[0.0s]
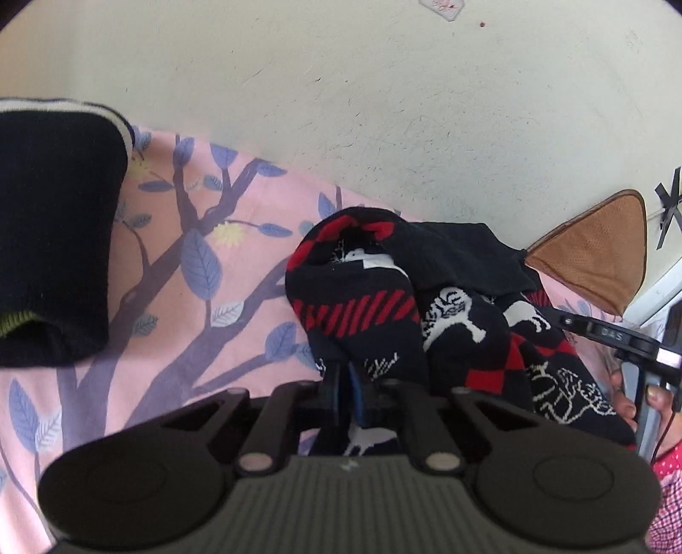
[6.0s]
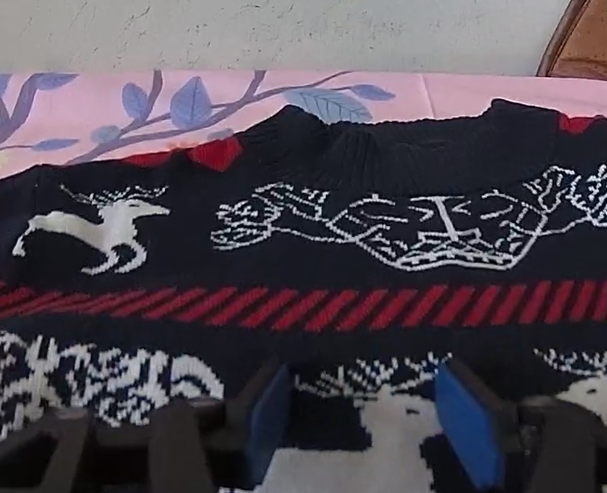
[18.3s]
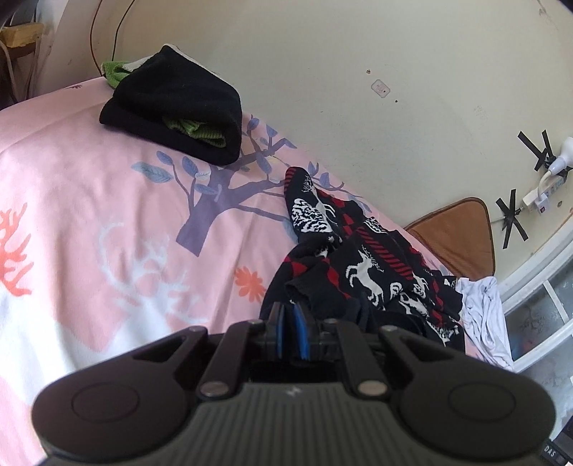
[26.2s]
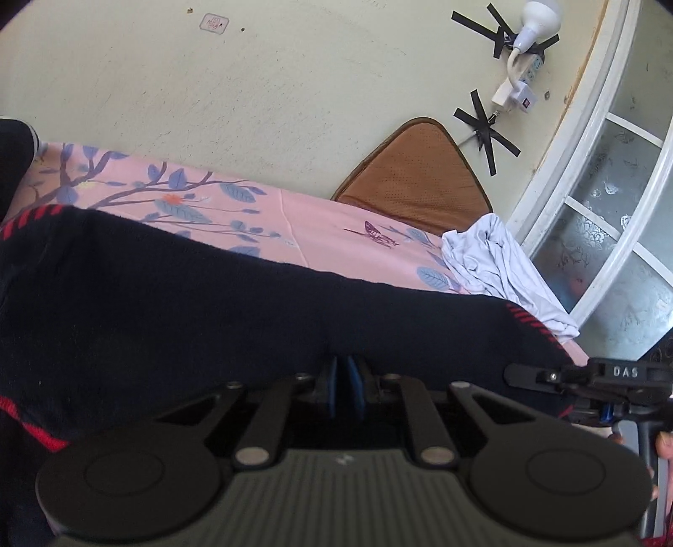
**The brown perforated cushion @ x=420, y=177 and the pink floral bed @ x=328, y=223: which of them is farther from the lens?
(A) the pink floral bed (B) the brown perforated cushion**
B

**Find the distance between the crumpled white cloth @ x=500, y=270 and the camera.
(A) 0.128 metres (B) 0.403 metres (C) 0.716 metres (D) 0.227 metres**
B

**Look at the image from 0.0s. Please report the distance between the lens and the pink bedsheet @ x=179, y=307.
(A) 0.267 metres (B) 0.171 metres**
B

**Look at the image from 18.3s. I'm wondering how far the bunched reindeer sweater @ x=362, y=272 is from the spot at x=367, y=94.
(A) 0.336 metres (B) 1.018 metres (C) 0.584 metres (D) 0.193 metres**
A

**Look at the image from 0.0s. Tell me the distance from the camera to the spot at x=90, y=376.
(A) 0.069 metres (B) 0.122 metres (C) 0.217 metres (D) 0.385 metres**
B

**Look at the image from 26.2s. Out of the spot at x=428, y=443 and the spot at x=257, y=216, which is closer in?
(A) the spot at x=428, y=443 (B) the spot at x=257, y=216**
A

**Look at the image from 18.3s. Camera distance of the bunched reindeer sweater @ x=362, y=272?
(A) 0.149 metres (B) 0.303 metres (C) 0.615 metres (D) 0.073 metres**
B

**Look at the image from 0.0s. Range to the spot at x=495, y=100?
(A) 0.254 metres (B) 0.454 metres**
A

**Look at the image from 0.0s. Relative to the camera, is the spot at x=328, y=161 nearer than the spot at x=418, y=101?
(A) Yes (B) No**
B

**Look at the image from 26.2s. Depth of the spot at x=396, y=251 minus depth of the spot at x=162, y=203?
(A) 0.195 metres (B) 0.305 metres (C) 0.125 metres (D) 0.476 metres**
C

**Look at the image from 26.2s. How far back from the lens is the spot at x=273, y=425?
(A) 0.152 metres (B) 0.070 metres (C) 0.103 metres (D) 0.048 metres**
B

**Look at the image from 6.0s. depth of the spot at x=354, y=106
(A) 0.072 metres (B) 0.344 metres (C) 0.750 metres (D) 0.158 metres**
B

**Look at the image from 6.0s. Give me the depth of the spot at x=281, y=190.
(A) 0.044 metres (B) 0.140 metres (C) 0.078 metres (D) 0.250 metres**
D

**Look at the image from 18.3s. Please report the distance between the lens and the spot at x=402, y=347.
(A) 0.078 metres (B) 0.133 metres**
A

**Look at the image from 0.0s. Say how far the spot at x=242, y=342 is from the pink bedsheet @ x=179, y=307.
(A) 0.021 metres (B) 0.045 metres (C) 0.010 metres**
B

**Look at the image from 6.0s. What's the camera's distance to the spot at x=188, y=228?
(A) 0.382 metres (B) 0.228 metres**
B

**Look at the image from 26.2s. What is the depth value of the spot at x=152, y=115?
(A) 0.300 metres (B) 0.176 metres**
A

